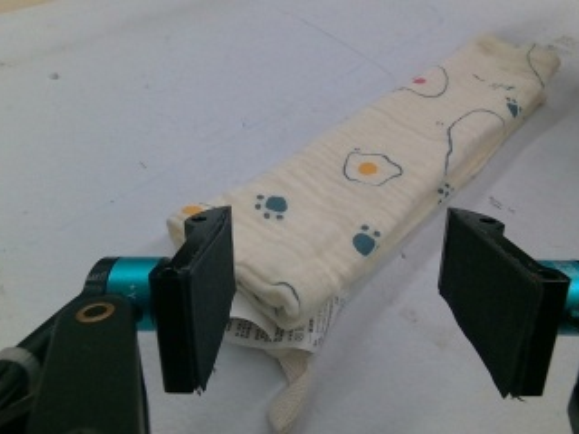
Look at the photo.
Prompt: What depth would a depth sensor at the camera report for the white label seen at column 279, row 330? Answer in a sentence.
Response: The camera depth at the white label seen at column 279, row 330 is 6.1 inches.

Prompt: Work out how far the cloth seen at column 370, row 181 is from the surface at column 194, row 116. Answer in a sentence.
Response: distance from the cloth seen at column 370, row 181 to the surface at column 194, row 116 is roughly 4.8 inches

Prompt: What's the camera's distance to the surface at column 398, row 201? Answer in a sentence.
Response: The camera is separated from the surface at column 398, row 201 by 7.4 inches.

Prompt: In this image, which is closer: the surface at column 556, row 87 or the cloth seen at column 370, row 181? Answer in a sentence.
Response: Depth-wise, of the surface at column 556, row 87 and the cloth seen at column 370, row 181, the nearer is the cloth seen at column 370, row 181.

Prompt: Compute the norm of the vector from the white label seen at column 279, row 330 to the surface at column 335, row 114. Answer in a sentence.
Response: The white label seen at column 279, row 330 and the surface at column 335, row 114 are 6.4 inches apart.

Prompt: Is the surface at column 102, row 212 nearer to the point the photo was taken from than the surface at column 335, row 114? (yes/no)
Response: Yes.

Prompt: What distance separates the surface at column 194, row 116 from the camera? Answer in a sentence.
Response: The estimated depth of the surface at column 194, row 116 from the camera is 9.7 inches.

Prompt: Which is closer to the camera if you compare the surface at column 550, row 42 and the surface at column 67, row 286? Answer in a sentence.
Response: Measured from the camera, the closer of the surface at column 550, row 42 and the surface at column 67, row 286 is the surface at column 67, row 286.

